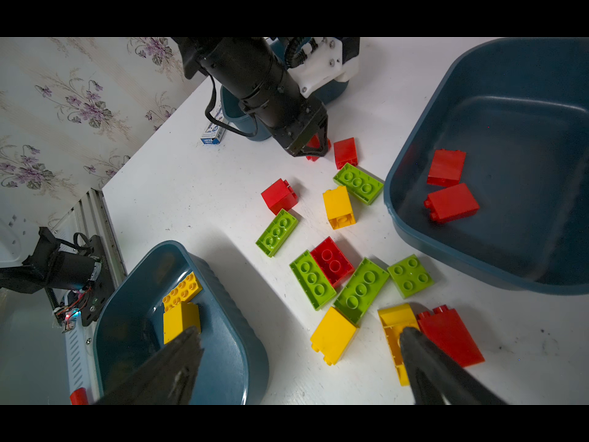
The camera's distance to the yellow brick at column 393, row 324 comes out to 20.0 centimeters.
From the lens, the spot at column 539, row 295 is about 18.6 centimeters away.
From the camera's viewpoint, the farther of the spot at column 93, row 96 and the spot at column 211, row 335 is the spot at column 93, row 96.
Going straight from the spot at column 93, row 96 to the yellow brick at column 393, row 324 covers 80.3 centimeters.
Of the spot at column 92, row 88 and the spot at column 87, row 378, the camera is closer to the spot at column 87, row 378.
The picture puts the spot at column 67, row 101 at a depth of 50.6 centimeters.
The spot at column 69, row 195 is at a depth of 58.9 centimeters.
